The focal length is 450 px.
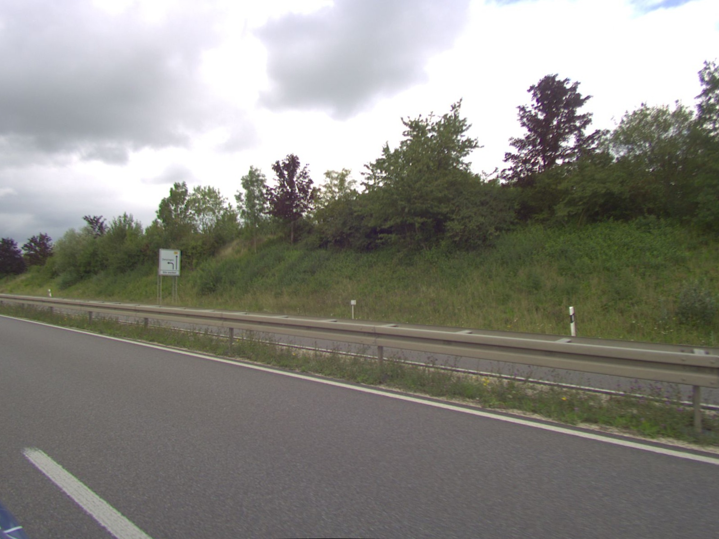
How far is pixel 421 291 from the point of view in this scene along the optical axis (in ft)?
78.5

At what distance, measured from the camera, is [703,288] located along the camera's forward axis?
16.7m

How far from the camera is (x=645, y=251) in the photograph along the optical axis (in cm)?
1986

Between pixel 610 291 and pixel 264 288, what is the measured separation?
68.6 ft

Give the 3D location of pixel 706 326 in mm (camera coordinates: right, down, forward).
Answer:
(11149, 1801, 15213)

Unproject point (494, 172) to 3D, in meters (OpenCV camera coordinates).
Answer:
(7.84, -5.55, 26.84)

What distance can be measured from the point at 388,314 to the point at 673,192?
1526 cm

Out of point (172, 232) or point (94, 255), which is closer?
point (172, 232)

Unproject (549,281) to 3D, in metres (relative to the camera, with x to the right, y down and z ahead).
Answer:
(8.61, 0.52, 20.99)

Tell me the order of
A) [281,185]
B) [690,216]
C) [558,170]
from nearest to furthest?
[690,216]
[558,170]
[281,185]

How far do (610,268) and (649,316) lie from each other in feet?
11.7

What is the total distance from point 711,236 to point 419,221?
12.6 m

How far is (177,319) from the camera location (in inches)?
409

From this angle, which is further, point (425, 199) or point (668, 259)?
point (425, 199)

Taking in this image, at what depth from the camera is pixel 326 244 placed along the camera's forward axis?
35.0 m

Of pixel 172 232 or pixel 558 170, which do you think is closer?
pixel 558 170

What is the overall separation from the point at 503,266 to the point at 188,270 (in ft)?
101

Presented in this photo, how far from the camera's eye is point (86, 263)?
55.0 metres

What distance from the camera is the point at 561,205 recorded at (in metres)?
24.6

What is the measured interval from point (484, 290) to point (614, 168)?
8.59m

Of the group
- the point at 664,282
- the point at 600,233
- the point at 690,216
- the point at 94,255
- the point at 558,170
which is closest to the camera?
the point at 664,282

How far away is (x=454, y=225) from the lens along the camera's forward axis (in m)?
25.2

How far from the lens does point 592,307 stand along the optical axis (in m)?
18.0
